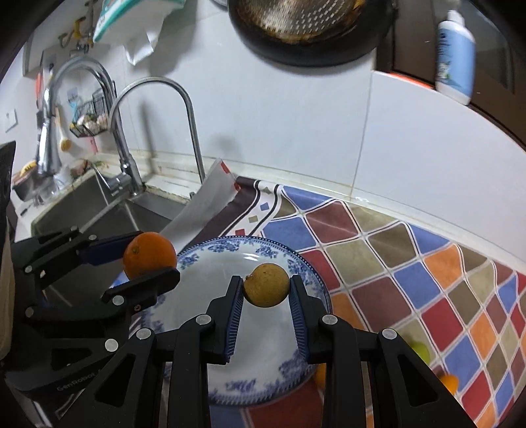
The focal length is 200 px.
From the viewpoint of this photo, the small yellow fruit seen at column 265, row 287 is 10.8 cm away.
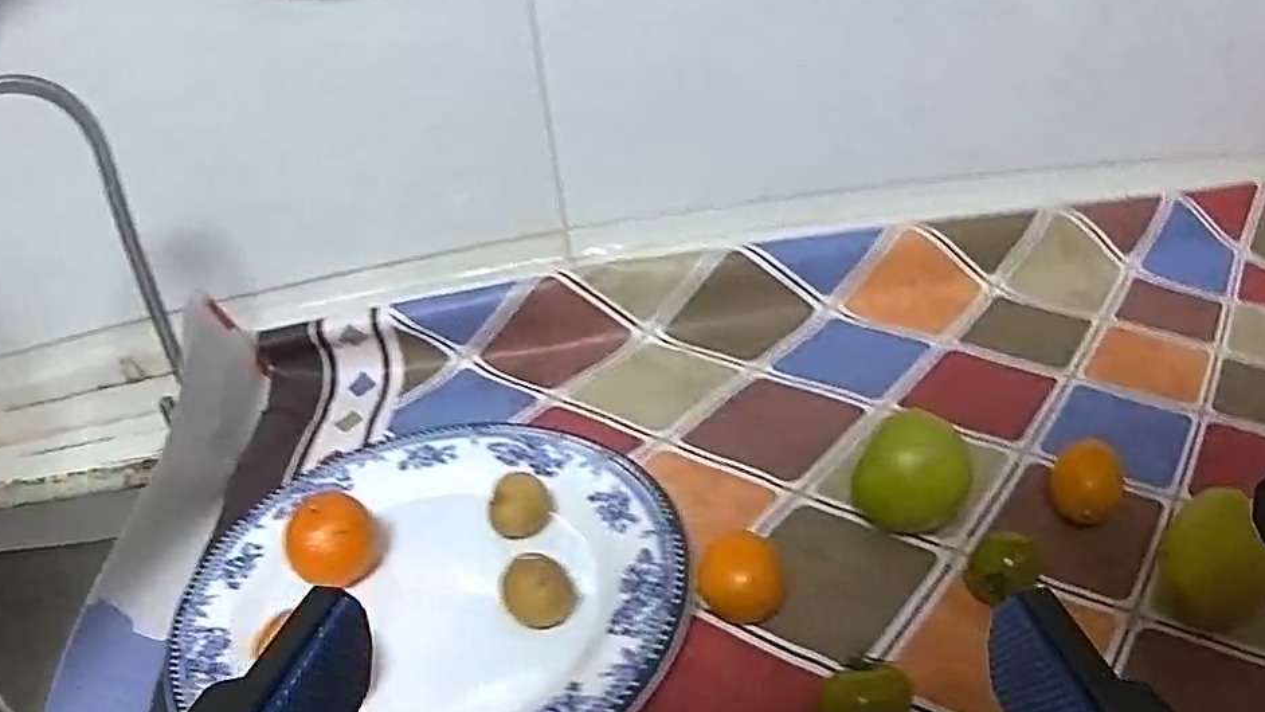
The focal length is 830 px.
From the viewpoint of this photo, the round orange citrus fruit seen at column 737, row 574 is 28.7 cm away.
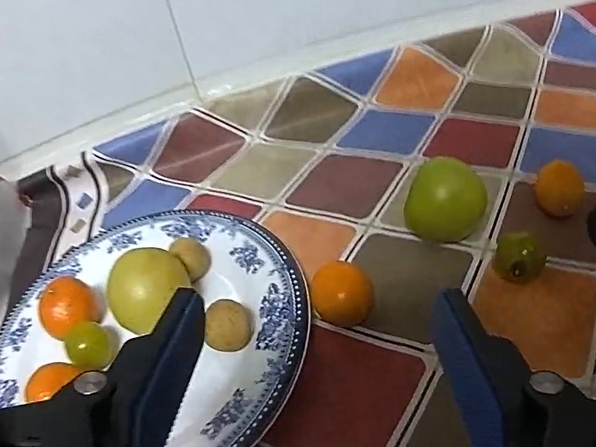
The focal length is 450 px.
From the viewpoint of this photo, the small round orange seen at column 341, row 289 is 21.8 cm away.
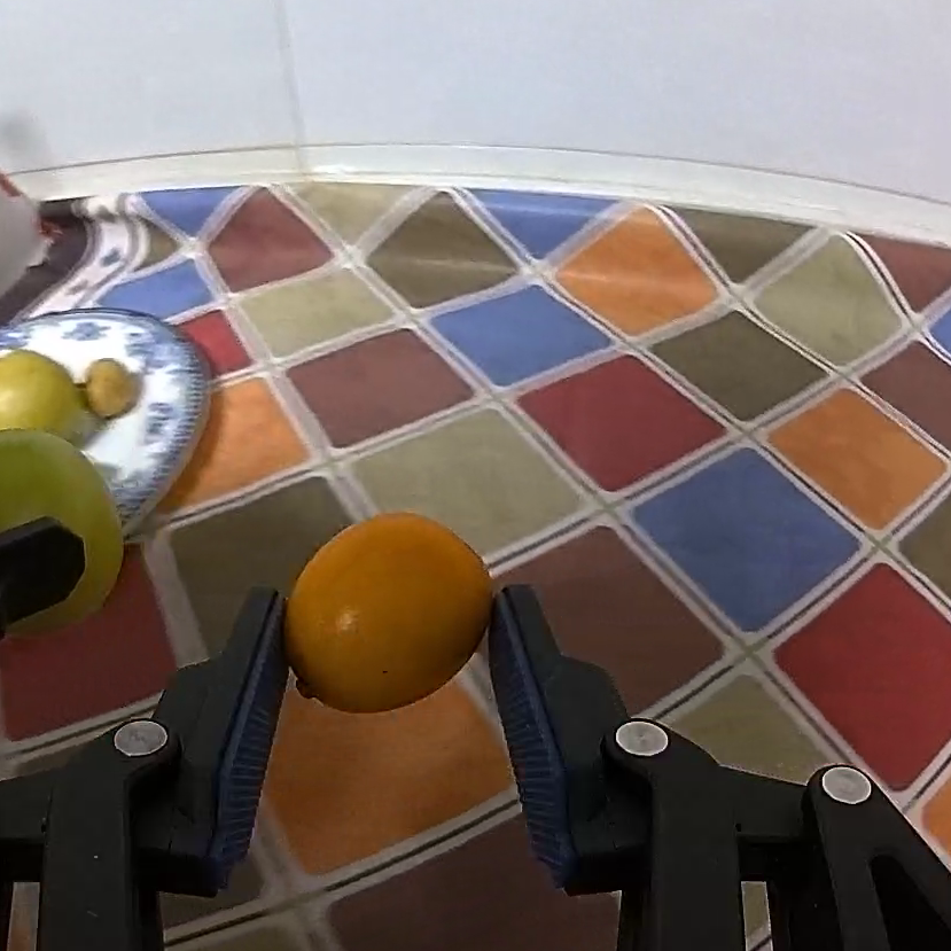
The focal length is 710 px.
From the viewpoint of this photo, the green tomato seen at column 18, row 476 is 14.5 cm away.
